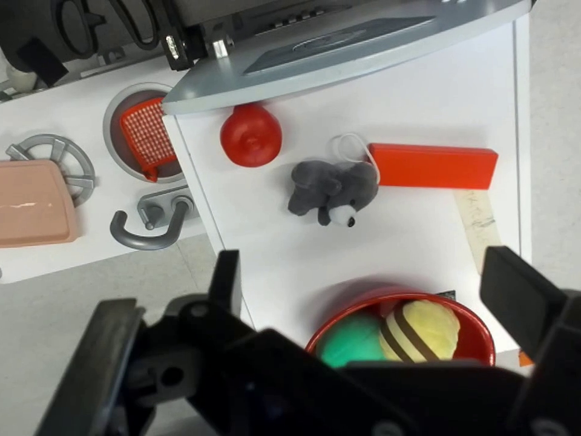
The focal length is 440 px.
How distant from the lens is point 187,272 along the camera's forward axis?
4.342ft

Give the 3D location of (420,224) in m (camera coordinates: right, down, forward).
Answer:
(0.106, 0.005, 0.365)

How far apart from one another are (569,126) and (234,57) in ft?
3.74

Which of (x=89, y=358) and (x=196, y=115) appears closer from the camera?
(x=89, y=358)

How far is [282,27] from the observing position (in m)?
0.55

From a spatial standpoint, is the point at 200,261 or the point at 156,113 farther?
the point at 200,261

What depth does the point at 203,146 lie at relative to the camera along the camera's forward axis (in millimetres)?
325

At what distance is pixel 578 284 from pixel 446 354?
142.6cm

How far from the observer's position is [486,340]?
0.36 m

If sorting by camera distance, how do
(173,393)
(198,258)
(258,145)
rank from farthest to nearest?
(198,258)
(258,145)
(173,393)

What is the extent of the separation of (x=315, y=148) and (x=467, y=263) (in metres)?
0.17

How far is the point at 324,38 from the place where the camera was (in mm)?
360

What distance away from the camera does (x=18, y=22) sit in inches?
15.54

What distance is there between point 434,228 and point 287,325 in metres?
0.15

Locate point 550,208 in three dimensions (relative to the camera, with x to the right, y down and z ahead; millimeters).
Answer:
(769, -28, 1329)

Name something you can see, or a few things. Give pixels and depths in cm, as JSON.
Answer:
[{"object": "red pepper-like toy", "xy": [252, 136], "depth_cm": 27.9}, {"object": "glossy red bowl", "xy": [473, 338], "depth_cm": 36.5}, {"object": "green toy", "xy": [351, 340], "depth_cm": 35.2}, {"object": "red block", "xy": [436, 166], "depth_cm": 32.7}, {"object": "grey plush", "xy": [332, 187], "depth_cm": 30.4}]

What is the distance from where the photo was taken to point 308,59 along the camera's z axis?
0.30 m

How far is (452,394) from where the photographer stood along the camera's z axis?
88 mm
